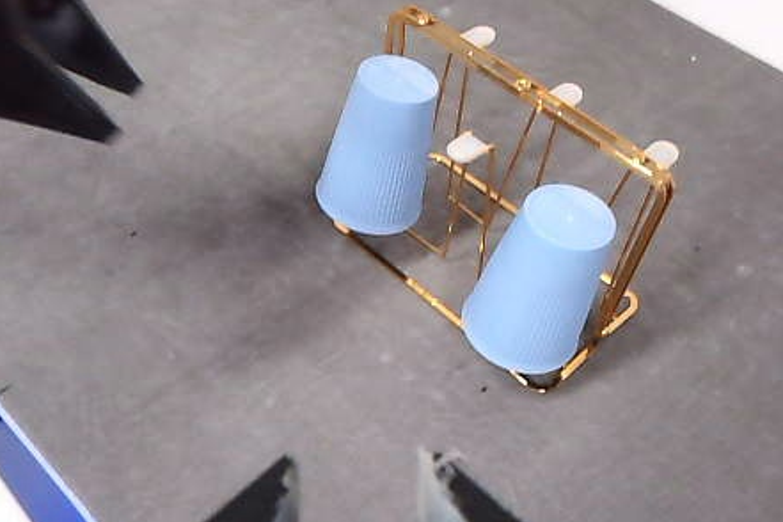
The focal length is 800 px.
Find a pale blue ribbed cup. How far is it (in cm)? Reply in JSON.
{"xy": [370, 189], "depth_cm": 54.8}
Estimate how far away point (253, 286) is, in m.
0.60
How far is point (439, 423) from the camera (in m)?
0.55
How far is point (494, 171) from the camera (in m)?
0.70
